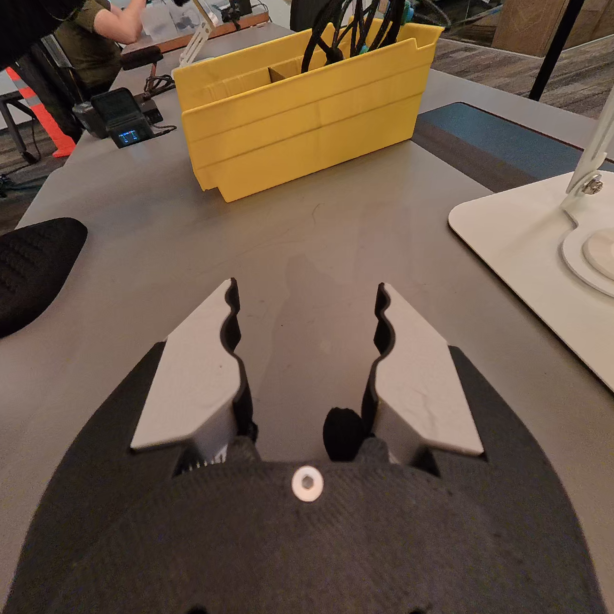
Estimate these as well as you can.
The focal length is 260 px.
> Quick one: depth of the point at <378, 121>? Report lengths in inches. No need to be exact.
~12 in
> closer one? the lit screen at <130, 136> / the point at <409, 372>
the point at <409, 372>
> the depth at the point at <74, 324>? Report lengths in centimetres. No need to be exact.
~25 cm
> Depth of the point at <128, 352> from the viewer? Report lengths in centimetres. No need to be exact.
~22 cm
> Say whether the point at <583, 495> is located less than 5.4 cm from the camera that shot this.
nope
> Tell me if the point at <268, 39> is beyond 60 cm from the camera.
yep
